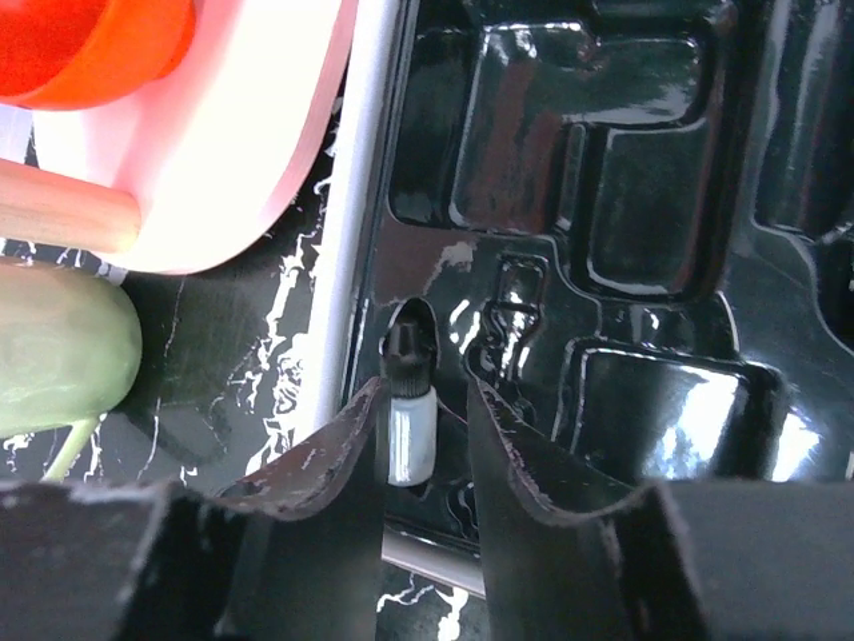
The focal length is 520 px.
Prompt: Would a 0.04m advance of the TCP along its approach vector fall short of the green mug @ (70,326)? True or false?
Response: True.

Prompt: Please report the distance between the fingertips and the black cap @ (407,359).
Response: Around 1.7cm.

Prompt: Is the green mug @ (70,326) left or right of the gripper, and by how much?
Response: Left: 16.8cm.

